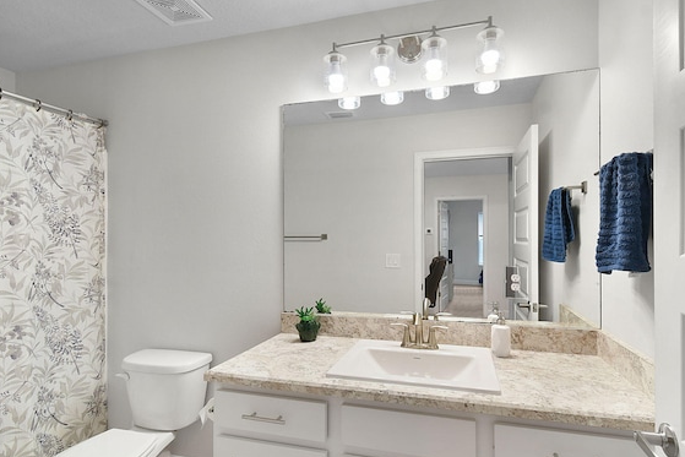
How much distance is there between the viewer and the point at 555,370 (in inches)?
52.6

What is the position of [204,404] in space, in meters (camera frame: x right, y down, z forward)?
(-0.74, 0.94, 2.07)

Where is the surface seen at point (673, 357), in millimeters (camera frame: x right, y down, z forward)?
(646, 252, 723)

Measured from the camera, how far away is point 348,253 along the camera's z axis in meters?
1.90

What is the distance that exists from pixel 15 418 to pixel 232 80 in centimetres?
197

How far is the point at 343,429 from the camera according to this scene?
4.08 ft

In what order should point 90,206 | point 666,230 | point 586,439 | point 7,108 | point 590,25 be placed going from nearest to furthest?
1. point 666,230
2. point 586,439
3. point 590,25
4. point 7,108
5. point 90,206

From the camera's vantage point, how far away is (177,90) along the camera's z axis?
2.22 m

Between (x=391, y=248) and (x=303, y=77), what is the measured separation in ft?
3.16

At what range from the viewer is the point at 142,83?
7.53 ft

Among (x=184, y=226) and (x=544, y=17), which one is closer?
(x=544, y=17)

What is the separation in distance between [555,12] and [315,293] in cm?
163

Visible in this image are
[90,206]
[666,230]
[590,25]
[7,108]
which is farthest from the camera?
[90,206]

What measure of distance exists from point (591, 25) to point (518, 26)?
0.28 m

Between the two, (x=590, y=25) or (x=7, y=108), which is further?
(x=7, y=108)

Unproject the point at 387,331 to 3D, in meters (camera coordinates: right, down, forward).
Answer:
(0.21, 0.48, 1.79)

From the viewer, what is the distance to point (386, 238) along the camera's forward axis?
184cm

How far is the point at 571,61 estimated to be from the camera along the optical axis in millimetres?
1596

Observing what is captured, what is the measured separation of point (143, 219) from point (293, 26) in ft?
4.42

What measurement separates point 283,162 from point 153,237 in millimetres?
901

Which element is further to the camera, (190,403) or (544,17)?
(190,403)

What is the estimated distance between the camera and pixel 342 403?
1262 mm

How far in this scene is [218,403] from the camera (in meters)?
1.41
